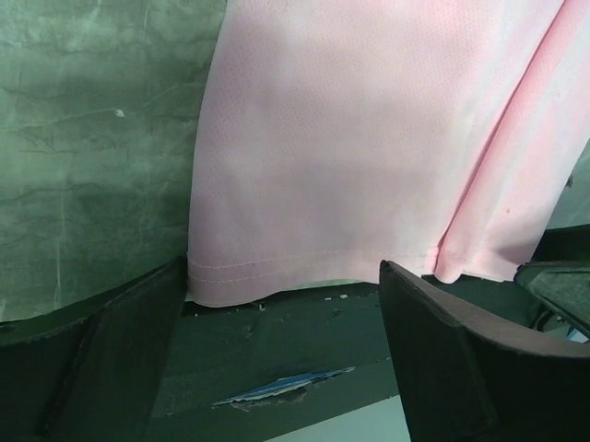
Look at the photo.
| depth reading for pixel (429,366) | 9 cm. |
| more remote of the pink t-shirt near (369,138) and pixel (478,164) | Pixel (478,164). |
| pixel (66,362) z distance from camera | 8 cm. |
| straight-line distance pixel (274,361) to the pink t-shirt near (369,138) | 13 cm. |
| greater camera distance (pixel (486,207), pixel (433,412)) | Pixel (486,207). |
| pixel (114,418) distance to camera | 10 cm. |
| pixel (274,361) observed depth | 21 cm. |
